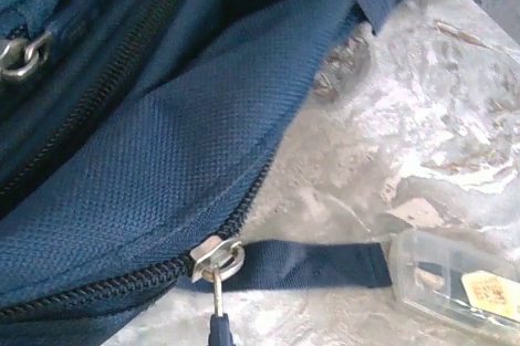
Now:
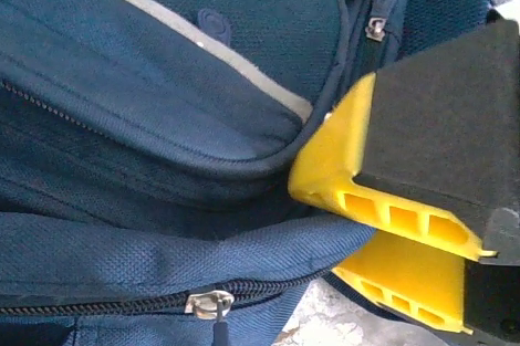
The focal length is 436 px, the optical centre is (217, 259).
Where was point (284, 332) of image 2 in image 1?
hidden
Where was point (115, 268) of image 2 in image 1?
moved
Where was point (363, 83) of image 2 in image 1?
moved
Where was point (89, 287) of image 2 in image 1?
moved
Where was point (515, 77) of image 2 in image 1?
out of view
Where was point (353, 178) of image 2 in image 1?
out of view
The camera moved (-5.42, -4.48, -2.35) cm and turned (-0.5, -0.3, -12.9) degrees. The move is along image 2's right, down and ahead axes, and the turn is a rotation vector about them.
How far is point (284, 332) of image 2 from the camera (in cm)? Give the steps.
Same point in image 1: hidden, so can't triangulate
Depth by eye: about 21.9 cm
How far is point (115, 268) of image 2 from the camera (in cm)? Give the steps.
Same point in image 1: it moved, so can't triangulate
Depth by eye: about 10.4 cm
